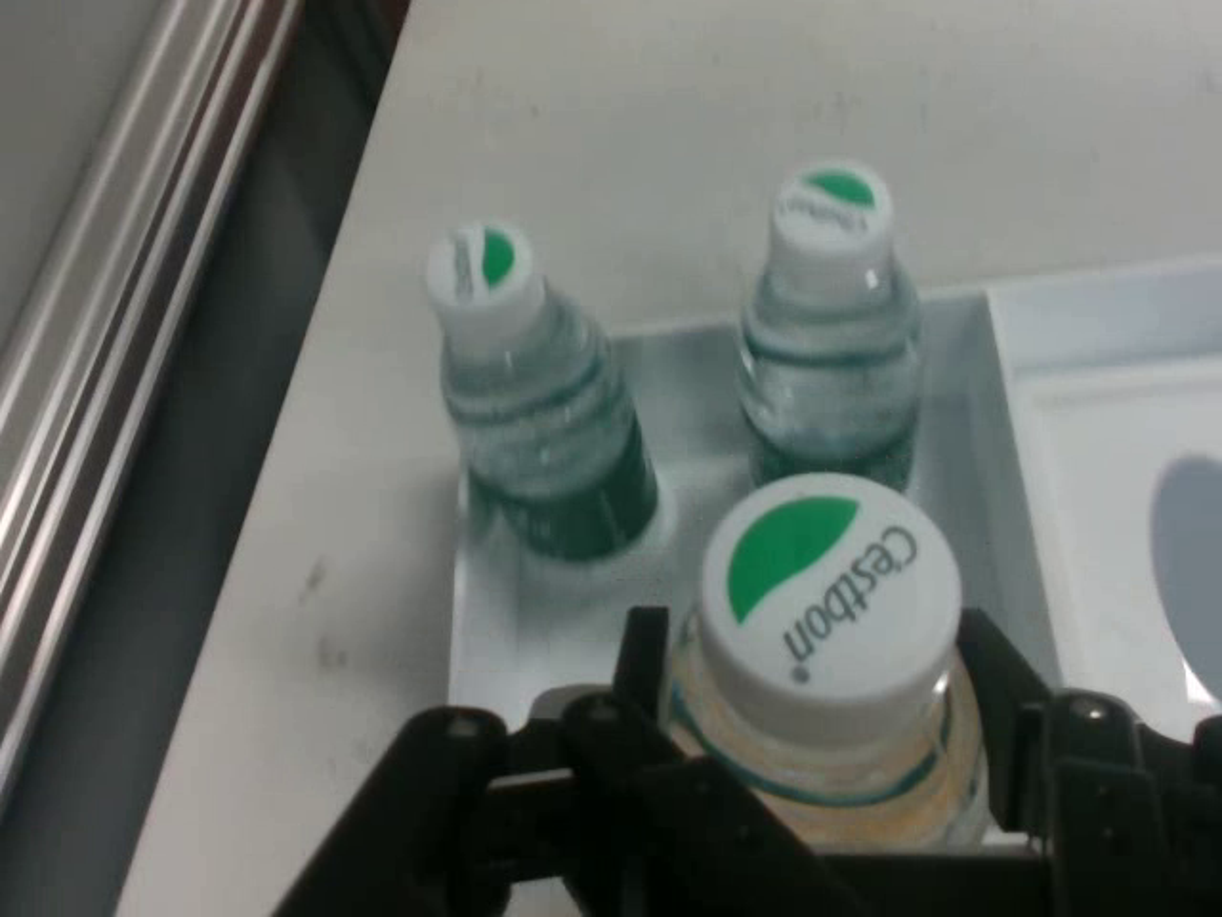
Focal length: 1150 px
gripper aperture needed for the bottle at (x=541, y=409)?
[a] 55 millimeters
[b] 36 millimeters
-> a
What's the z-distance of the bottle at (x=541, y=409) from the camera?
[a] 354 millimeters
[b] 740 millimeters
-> a
